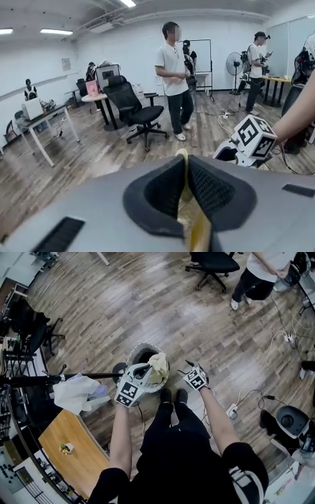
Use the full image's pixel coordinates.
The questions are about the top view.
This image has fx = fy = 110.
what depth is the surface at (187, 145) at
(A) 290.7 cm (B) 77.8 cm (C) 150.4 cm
C
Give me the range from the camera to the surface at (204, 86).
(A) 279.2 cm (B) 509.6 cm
A
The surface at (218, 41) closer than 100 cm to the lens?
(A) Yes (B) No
B
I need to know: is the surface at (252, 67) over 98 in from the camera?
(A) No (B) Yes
A
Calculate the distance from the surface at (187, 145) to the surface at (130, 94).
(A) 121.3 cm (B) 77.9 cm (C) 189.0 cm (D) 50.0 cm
A
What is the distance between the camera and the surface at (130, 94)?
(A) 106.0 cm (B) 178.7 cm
B
